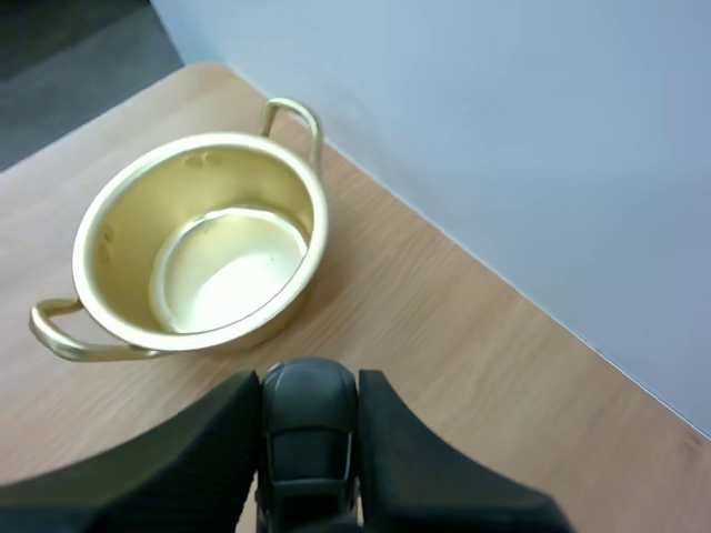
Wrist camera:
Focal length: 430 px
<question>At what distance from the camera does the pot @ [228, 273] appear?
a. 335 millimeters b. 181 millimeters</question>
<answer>a.</answer>
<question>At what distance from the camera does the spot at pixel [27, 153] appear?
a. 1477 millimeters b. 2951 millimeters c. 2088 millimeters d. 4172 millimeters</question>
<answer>a.</answer>
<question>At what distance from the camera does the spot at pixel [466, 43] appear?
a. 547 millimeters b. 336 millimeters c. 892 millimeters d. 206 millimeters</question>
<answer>d.</answer>
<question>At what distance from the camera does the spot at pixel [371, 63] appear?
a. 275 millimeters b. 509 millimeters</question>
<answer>a.</answer>
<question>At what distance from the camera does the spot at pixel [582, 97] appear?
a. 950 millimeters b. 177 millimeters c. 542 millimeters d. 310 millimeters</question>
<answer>b.</answer>
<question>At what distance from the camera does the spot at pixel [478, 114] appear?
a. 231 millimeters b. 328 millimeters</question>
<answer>a.</answer>
